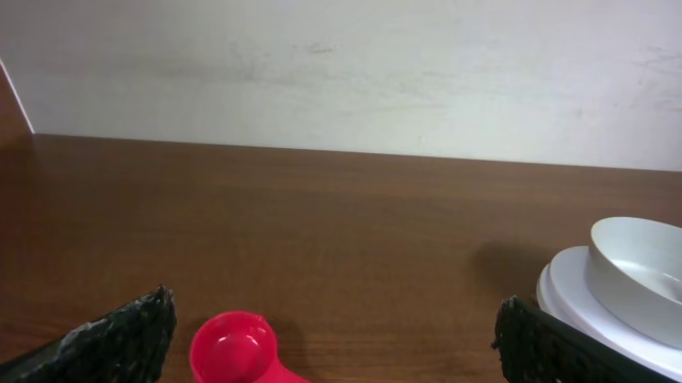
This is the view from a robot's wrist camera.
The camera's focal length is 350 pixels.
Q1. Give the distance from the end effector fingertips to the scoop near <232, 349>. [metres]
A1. Something like 0.201 meters.

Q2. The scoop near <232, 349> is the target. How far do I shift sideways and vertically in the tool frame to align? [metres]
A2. It's 0.081 meters left and 0.148 meters down.

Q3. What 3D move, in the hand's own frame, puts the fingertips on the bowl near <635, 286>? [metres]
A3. You'd move 0.210 meters right, 0.095 meters down and 0.119 meters forward.

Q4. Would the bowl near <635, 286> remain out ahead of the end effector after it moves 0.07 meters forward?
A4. Yep.

